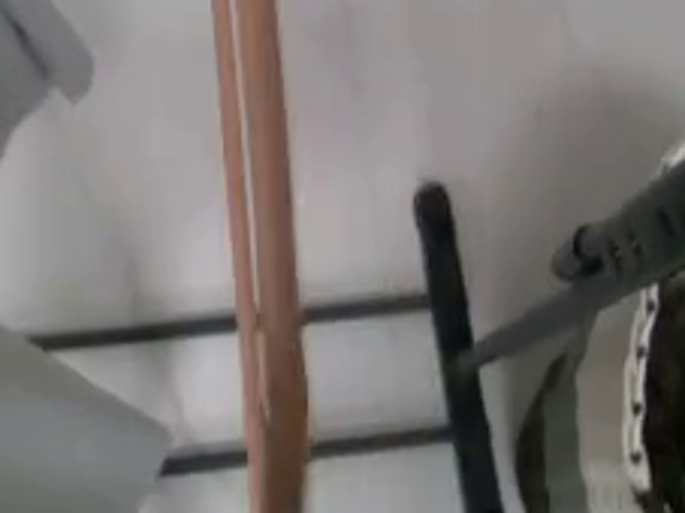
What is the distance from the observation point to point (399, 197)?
116.0 cm

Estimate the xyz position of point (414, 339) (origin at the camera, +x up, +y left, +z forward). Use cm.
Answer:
(-9.2, -7.9, 111.8)

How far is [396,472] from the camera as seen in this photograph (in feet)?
3.543

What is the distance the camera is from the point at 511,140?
1192 mm

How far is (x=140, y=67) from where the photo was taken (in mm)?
1157

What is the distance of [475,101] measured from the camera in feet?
3.939

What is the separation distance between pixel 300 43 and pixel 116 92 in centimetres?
23.6

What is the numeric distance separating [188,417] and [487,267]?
1.256ft

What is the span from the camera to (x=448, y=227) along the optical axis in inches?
45.24

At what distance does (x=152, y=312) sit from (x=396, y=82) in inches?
16.17

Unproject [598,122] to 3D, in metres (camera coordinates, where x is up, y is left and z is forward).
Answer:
(0.168, -0.314, 1.209)

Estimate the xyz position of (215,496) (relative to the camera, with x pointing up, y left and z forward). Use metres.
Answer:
(-0.253, 0.137, 1.048)

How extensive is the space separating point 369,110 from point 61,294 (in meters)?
0.427

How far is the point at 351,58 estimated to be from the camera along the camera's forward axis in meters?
1.199

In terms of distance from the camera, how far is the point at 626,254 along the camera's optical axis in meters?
0.557

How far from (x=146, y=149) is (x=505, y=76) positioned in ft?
1.490

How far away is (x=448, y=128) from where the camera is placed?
1189 mm

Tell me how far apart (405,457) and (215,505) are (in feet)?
0.694
